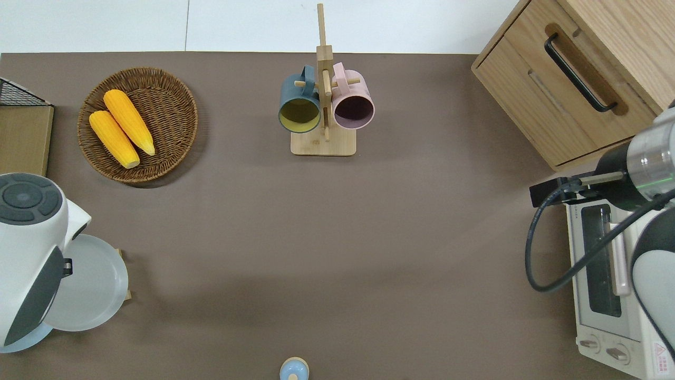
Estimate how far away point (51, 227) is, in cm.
39.2
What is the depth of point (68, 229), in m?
0.517
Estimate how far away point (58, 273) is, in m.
0.413
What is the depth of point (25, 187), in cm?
38.8
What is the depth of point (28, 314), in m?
0.376
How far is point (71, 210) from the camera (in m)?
0.536
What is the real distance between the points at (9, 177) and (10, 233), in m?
0.065
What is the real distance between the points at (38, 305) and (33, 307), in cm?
0.5
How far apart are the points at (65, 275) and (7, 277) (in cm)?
27.0
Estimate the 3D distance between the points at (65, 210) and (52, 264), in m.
0.060
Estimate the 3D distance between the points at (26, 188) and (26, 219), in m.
0.038
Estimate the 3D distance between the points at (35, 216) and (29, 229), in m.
0.015
